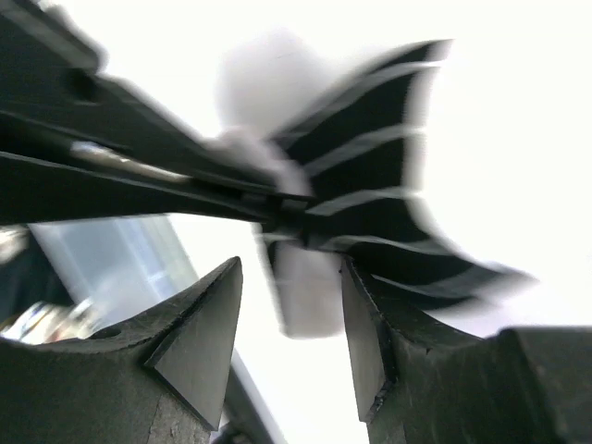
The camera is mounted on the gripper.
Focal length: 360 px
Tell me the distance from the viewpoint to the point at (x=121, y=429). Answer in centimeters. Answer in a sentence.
That's 6.0 centimeters.

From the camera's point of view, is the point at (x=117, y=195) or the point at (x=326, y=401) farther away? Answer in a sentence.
The point at (x=326, y=401), it's more distant.

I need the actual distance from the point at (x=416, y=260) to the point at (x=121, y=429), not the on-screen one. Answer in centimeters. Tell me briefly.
Roughly 10.1 centimeters in a straight line.

